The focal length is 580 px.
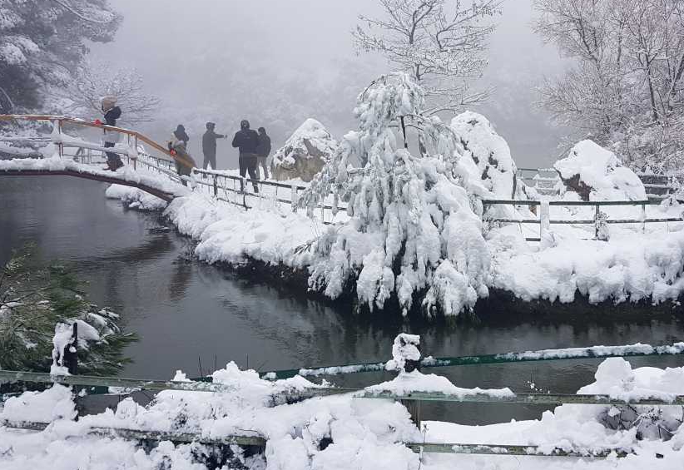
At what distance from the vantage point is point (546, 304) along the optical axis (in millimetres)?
10440

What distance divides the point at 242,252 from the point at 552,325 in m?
7.02

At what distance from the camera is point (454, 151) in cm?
1154

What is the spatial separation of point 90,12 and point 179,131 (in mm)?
13741

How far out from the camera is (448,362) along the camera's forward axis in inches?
153

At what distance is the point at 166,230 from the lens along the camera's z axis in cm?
1799

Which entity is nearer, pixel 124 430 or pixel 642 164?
pixel 124 430

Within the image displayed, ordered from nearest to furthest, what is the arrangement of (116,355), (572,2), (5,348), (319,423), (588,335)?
(319,423), (5,348), (116,355), (588,335), (572,2)

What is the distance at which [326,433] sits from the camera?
3850mm

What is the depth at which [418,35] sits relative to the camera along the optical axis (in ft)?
74.0

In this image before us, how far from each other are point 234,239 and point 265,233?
0.95 meters

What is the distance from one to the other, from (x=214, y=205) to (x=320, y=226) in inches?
181

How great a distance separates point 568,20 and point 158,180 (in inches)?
694

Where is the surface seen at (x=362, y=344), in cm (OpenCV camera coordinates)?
(35, 179, 960)

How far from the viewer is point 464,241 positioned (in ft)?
33.6

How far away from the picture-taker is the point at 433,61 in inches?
806

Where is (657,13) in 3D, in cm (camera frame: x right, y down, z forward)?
(1179, -827, 2068)

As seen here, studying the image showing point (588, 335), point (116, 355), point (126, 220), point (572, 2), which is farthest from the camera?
point (572, 2)

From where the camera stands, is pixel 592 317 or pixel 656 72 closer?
pixel 592 317

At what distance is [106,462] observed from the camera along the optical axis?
161 inches

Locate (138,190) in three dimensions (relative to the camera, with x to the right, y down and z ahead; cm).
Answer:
(-750, -166, 2234)

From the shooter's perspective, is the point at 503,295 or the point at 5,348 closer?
the point at 5,348

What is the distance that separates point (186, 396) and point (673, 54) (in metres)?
21.9
